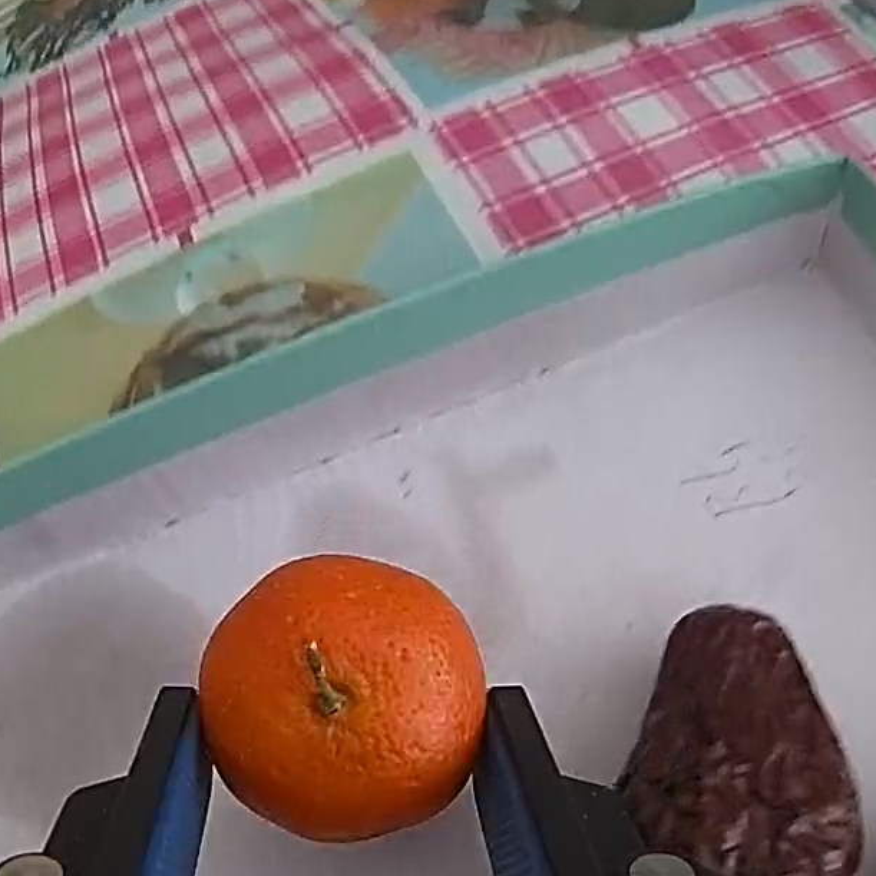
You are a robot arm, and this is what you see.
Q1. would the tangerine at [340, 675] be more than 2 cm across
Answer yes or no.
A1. Yes

